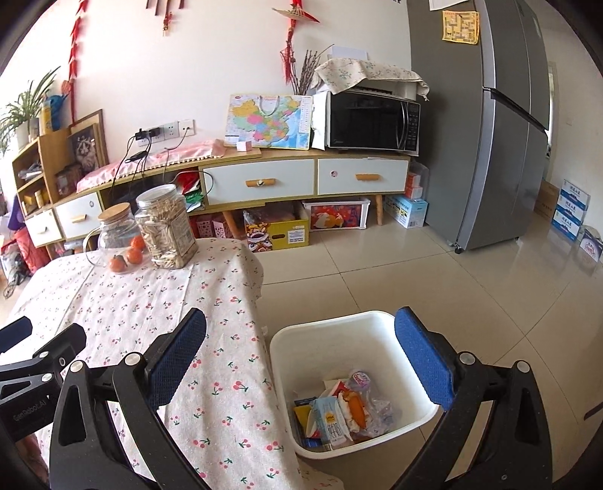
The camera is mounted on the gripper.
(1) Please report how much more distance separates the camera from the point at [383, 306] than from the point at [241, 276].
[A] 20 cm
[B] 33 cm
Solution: B
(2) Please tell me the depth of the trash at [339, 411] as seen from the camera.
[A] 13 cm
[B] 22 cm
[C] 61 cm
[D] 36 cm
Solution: D
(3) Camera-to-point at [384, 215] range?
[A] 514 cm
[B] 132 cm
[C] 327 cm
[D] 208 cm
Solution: B
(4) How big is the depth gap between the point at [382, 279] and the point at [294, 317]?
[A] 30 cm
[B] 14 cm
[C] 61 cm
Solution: B
